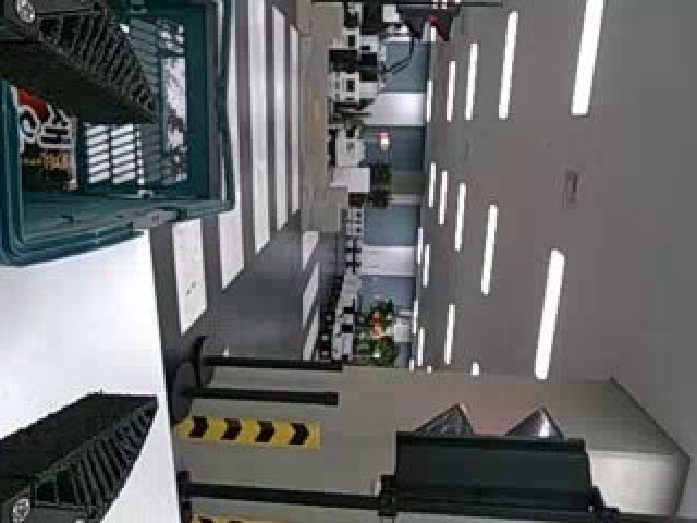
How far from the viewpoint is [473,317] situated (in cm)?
739.7

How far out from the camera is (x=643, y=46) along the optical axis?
3013 mm

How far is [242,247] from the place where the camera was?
3.782 m

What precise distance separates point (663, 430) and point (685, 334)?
0.570 m

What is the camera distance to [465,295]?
8.083 meters

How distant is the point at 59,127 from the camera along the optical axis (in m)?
0.394

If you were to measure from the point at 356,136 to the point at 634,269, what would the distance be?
271.52 inches

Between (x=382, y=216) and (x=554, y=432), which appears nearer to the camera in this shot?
(x=554, y=432)

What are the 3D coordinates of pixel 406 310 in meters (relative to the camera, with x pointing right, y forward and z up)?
(1.404, 11.699, -1.203)

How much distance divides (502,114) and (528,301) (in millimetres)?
2723

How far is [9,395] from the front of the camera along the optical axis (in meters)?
0.394

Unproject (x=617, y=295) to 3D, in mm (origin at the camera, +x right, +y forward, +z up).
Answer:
(1791, 3195, -225)

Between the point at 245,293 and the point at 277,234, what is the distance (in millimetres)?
1356

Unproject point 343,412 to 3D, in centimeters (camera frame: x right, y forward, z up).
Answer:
(-3.5, 277.2, -88.8)

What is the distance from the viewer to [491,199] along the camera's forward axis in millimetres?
6649

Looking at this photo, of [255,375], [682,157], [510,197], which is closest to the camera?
[682,157]

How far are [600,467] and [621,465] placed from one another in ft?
0.352

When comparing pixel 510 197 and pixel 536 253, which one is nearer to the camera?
pixel 536 253

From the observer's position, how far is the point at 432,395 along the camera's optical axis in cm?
297.6

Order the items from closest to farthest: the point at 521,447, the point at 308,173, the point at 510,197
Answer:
the point at 521,447, the point at 510,197, the point at 308,173

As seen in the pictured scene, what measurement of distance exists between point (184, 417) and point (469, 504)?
160.3 centimetres

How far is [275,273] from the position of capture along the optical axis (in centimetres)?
512.5

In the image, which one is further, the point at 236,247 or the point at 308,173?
the point at 308,173
